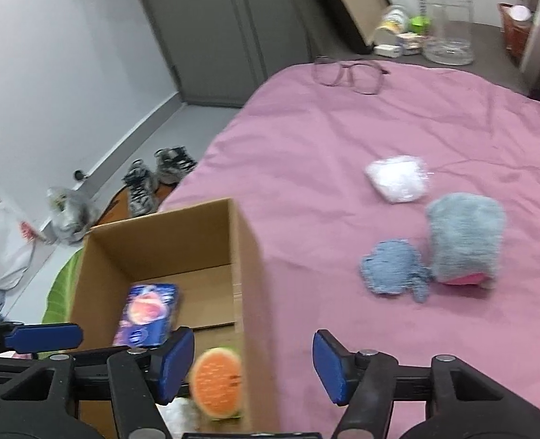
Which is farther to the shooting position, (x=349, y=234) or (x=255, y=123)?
(x=255, y=123)

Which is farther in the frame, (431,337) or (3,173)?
(3,173)

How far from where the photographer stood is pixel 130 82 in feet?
4.624

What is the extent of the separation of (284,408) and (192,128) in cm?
142.7

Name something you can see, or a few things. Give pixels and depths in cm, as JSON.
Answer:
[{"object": "grey plush", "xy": [464, 239], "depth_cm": 25.7}, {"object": "bed", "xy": [337, 127], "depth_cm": 49.1}]

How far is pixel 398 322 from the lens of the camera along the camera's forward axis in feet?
0.974

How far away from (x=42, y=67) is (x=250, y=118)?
3.304 feet

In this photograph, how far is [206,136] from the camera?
4.798 feet

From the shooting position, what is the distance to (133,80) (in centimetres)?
141.3

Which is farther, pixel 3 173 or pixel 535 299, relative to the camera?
pixel 3 173

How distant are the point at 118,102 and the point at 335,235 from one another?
1337 millimetres

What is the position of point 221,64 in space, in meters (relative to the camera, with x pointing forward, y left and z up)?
(1.434, 0.201, 0.674)

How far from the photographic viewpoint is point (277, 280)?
35.9 cm

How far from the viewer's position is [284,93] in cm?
58.7

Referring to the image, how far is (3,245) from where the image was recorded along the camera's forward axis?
1.066 m

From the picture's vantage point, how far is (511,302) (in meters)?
0.271

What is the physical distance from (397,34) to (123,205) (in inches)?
42.22

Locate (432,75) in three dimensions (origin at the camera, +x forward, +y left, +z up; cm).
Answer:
(53.9, -28.4, 25.5)
